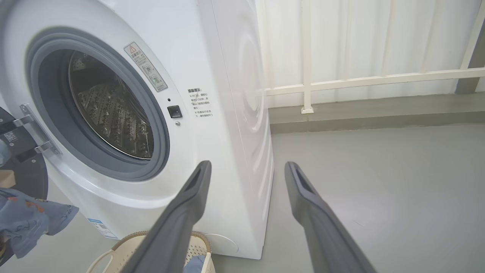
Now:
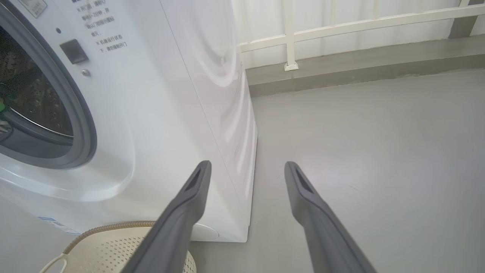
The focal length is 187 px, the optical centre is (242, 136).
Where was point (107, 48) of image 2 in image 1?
[200, 115]
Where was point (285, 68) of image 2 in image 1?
[302, 111]
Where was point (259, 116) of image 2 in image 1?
[276, 152]
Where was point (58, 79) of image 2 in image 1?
[157, 124]
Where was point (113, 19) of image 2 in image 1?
[208, 102]
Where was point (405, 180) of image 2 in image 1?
[403, 221]
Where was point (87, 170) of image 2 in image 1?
[149, 183]
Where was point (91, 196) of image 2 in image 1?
[145, 205]
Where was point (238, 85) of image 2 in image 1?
[263, 127]
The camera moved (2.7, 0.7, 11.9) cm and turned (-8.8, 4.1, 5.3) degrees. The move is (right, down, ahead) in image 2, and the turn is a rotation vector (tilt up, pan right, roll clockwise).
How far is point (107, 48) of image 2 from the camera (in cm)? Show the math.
Same point in image 1: (200, 115)
Lens distortion: small
Corrected for the turn = (200, 115) rotated by (8.8, -4.1, -5.3) degrees = (181, 89)
Shift in x = 181 - 107 = 74 px
Pixels from centre = 181 - 242 = -61 px
Depth = (focal length * move right - pixels from centre * move ahead) / shift = (187 * 2.7 - (-61) * 11.9) / 74 = (504.9 - (-725.9)) / 74 = 1230.8 / 74 = 16.6 cm
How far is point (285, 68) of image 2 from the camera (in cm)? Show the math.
Same point in image 1: (302, 111)
Lens distortion: small
Corrected for the turn = (302, 111) rotated by (8.8, -4.1, -5.3) degrees = (285, 77)
Shift in y = 77 - 68 = 9 px, too small to triangulate
Depth by eye ≈ 95.6 cm
